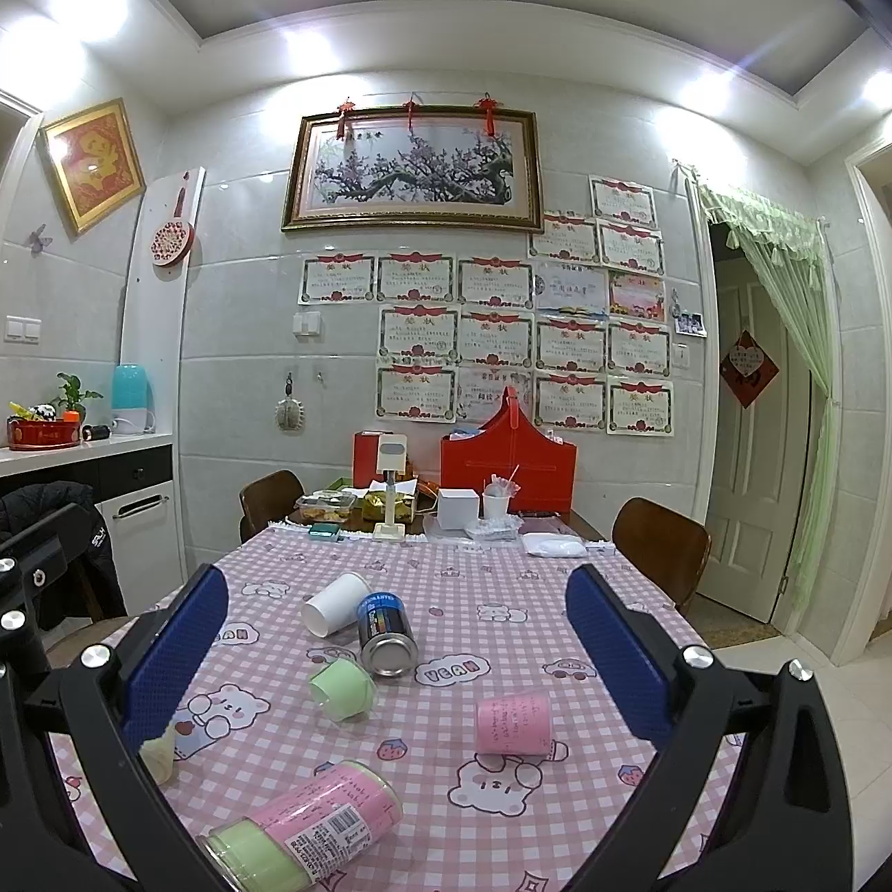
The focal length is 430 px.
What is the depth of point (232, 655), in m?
0.459
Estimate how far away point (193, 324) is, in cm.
154.9
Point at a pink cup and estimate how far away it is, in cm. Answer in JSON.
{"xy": [514, 724], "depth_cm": 30.1}
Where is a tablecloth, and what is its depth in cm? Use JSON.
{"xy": [431, 790], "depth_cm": 27.4}
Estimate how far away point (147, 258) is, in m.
1.518
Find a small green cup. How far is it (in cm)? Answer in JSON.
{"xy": [342, 689], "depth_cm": 36.3}
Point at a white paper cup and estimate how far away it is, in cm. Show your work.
Location: (335, 604)
Opposite edges: (324, 588), (350, 624)
Size in pixels = √((350 - 324)² + (624 - 588)²) = 44 px
Real size ≈ 6.0 cm
Depth = focal length × real size / size in pixels = 430 × 6.0 / 44 = 58.6 cm
